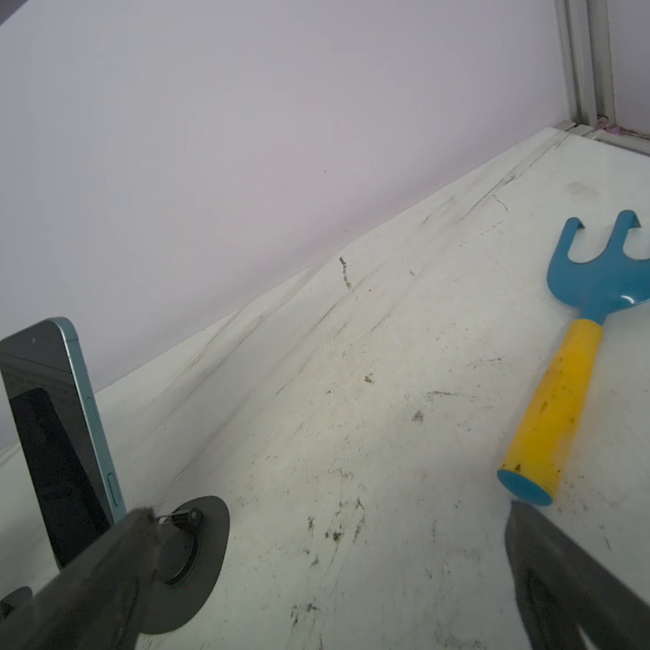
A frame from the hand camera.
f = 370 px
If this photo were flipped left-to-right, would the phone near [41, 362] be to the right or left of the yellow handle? right
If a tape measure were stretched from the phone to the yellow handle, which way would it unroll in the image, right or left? right
